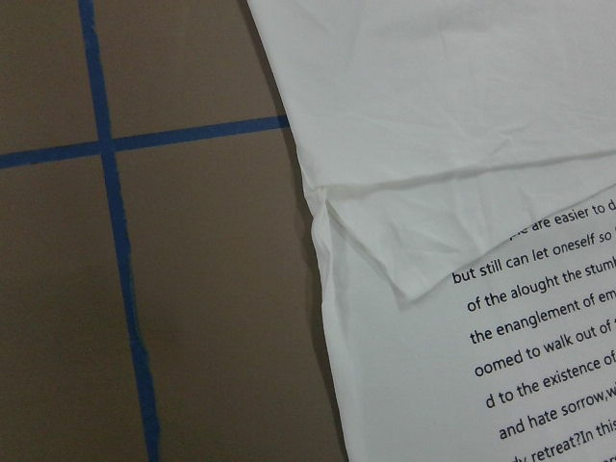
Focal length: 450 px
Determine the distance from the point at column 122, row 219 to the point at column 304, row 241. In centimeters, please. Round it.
12
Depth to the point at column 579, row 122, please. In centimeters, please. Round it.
38
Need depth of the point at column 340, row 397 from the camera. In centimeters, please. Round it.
30
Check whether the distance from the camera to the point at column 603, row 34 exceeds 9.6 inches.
yes
